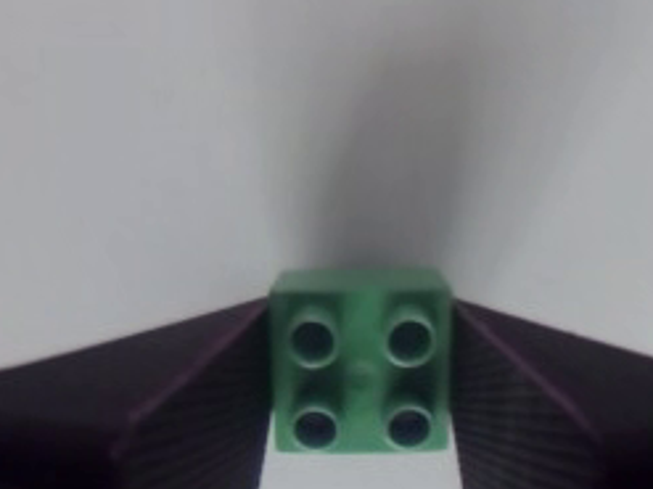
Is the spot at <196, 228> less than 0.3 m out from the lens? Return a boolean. true
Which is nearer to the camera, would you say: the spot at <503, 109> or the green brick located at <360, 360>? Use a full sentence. Of the spot at <503, 109> and the green brick located at <360, 360>, the one in front from the camera's view is the green brick located at <360, 360>.
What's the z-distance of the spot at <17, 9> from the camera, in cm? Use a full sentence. Looking through the camera, the spot at <17, 9> is about 12.4 cm away.
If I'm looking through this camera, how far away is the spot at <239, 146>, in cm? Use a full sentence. The camera is separated from the spot at <239, 146> by 12.5 cm.
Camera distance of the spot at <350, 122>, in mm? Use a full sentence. The estimated depth of the spot at <350, 122> from the camera is 122 mm.
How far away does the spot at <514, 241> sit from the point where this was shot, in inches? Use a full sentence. The camera sees the spot at <514, 241> at a depth of 4.9 in.
